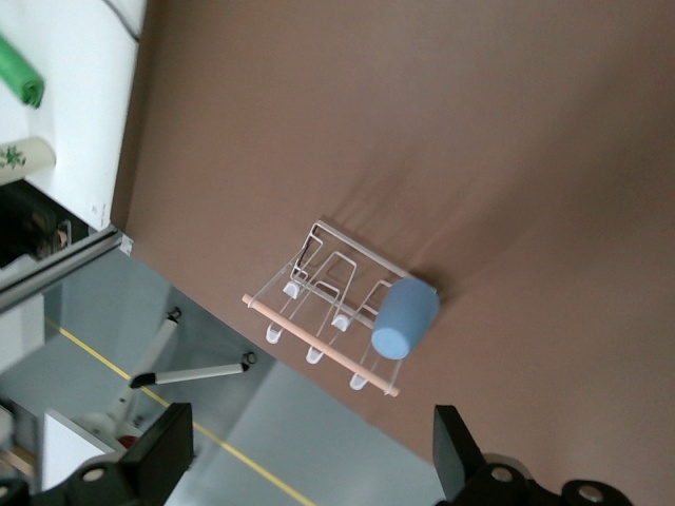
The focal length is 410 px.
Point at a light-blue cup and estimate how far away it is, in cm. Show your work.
Pixel: (411, 305)
Opposite edges: (381, 306), (425, 332)
Size in the image = sqrt((425 - 381)^2 + (332 - 306)^2) = 51 px
Physical size ≈ 7.2 cm
Depth = focal length * physical size / size in the image = 410 * 7.2 / 51 = 57.9 cm
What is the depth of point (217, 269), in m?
0.80
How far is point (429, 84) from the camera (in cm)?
50.7
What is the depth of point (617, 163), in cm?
47.6
